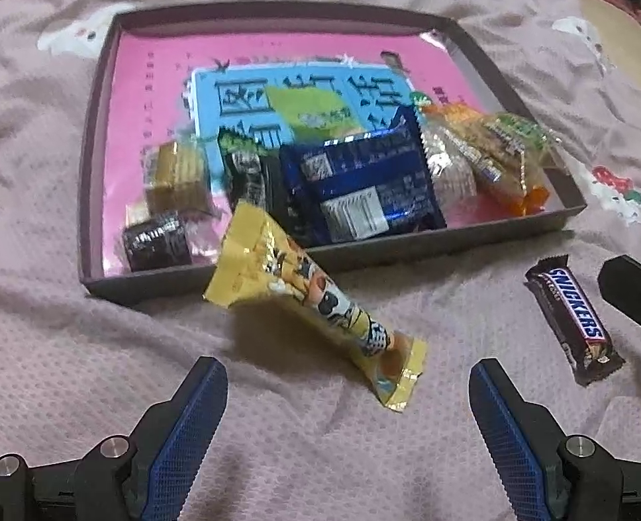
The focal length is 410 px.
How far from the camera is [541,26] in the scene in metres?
0.417

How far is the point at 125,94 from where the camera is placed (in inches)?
9.34

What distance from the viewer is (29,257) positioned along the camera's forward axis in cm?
17.5

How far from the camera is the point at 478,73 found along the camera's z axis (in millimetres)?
316

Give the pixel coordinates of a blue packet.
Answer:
[361,191]

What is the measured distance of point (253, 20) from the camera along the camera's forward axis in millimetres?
290

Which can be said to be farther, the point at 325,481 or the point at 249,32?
the point at 249,32

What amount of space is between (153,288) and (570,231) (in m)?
0.270

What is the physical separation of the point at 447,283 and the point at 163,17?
11.21 inches

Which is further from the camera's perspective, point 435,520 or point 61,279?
point 61,279

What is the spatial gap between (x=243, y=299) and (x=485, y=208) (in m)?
0.156

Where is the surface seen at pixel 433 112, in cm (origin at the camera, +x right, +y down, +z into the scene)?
(7.6, -10.1, 26.0)

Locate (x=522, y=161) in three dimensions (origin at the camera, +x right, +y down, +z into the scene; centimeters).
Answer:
(11.5, -5.7, 20.9)

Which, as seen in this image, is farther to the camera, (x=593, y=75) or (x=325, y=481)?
(x=593, y=75)

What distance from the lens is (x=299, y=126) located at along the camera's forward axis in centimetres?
19.5

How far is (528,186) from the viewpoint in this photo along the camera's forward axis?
0.216 m

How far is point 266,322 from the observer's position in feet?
0.604

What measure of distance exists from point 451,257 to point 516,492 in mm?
171
